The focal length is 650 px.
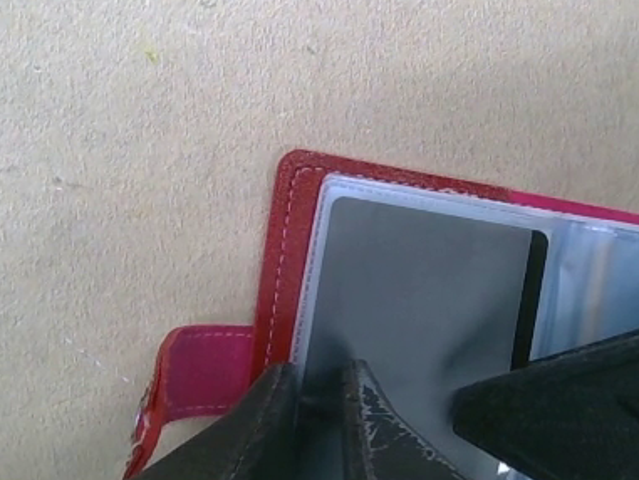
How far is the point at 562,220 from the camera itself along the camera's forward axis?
16.4 cm

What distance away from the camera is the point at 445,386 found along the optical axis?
0.16 metres

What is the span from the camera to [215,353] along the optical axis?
14.9 cm

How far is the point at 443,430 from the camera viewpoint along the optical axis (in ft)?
0.51

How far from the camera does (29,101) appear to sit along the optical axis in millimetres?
140

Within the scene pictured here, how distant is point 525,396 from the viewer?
13.4 centimetres

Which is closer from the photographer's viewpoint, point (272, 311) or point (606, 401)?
point (606, 401)

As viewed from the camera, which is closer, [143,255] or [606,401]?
[606,401]

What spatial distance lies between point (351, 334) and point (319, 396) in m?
0.02

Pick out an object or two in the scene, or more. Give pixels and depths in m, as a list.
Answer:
- grey credit card (421, 297): 0.156 m

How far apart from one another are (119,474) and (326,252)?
69 mm

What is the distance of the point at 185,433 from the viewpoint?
15.0 centimetres

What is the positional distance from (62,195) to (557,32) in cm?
12.6

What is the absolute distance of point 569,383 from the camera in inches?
5.11

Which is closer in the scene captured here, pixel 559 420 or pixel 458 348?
pixel 559 420

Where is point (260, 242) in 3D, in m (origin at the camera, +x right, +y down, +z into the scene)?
(-0.013, 0.001, 0.152)

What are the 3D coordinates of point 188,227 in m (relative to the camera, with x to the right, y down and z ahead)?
(-0.029, -0.003, 0.149)

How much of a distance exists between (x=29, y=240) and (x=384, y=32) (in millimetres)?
93
